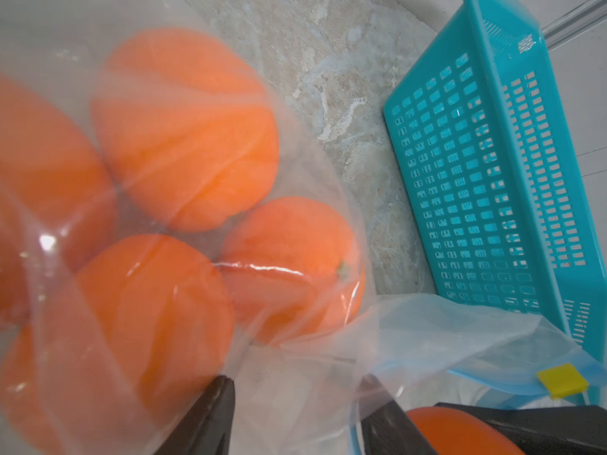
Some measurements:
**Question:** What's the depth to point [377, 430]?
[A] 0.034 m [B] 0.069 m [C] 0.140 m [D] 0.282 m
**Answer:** B

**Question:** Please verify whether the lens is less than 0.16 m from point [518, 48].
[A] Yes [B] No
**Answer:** B

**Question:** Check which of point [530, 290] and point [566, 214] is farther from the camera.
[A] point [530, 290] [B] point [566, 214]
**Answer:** B

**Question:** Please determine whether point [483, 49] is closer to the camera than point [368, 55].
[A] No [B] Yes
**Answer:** B

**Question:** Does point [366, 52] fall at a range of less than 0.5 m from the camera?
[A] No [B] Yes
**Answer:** B

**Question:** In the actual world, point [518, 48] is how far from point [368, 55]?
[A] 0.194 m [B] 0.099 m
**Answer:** A

